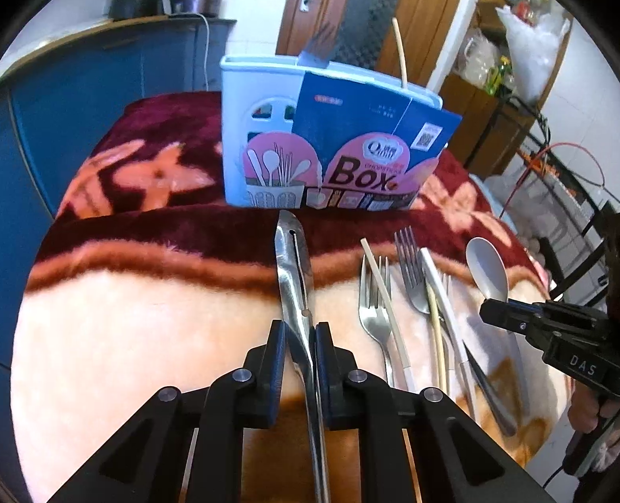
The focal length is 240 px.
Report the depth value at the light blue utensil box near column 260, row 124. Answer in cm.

13.2

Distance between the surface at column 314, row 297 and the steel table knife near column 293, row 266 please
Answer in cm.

2.2

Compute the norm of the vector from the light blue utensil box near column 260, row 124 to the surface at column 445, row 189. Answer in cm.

28.0

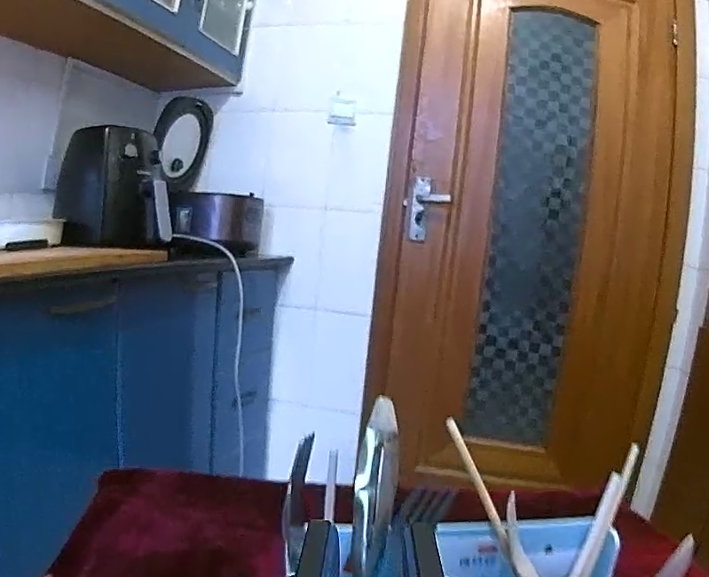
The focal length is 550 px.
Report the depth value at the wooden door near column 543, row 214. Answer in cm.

144.8

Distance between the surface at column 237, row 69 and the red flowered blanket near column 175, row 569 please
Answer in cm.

151.9

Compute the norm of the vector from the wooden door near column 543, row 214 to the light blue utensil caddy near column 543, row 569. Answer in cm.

128.7

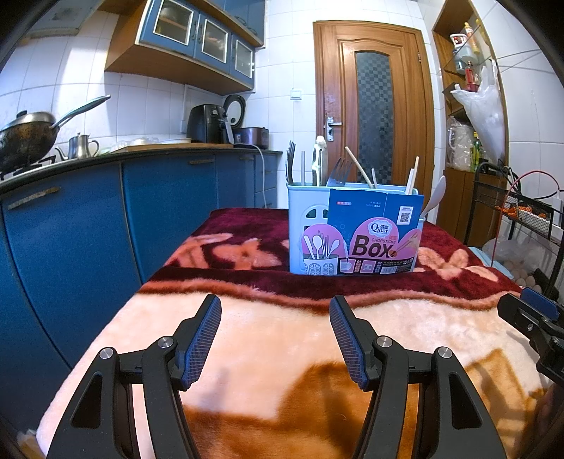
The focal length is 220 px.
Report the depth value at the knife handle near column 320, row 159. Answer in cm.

28.1

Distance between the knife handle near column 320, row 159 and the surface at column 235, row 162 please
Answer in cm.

84.7

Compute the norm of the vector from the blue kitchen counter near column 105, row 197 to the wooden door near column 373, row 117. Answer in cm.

153.8

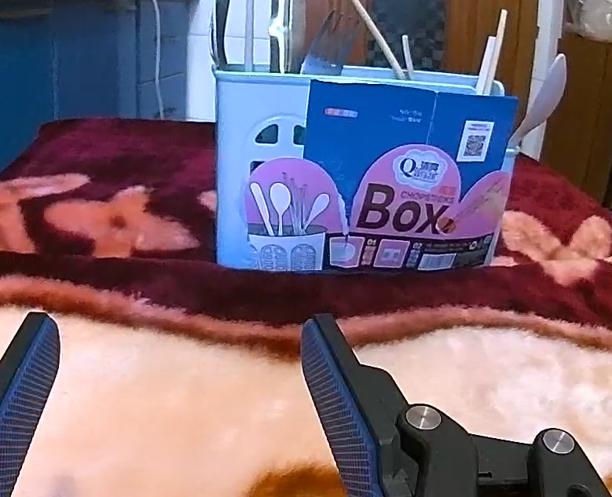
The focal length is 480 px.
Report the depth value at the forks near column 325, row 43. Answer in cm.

28.1

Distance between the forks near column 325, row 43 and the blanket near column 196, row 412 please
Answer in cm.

22.3

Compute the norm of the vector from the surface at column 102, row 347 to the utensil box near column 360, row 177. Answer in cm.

14.9

